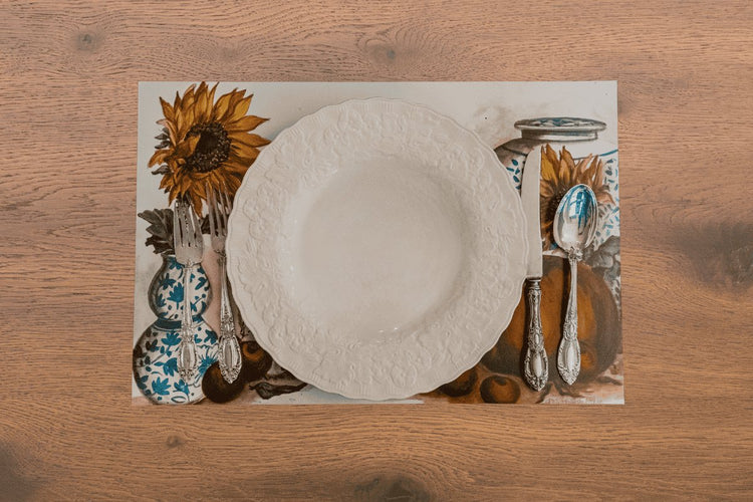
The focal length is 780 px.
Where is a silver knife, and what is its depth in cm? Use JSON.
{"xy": [534, 275], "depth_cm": 74.2}
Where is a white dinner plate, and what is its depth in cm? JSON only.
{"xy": [378, 249], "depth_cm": 74.5}
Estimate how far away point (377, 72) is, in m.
0.77
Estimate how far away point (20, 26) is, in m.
0.78
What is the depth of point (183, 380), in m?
0.75
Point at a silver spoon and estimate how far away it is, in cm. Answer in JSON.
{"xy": [574, 245], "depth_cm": 74.8}
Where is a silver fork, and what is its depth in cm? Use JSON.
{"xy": [225, 307], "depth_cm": 74.9}
